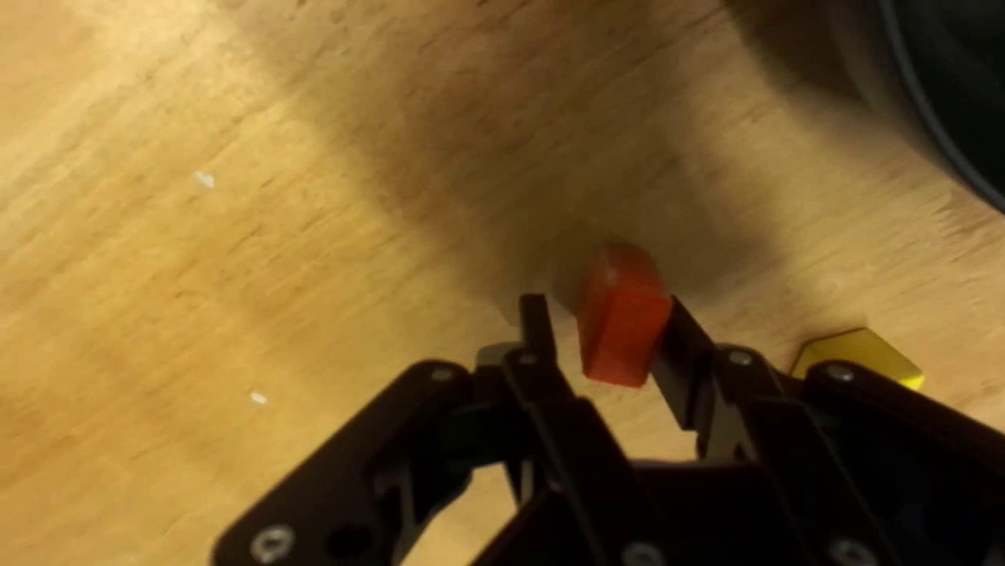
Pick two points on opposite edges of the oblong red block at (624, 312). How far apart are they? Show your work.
Physical size ≈ 4.0 cm
Edges: (608, 383), (639, 249)
Apparent size = √((639 - 608)² + (383 - 249)²) = 138 px
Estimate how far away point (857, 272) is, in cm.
17.9
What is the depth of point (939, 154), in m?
0.096
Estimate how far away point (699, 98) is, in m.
0.154
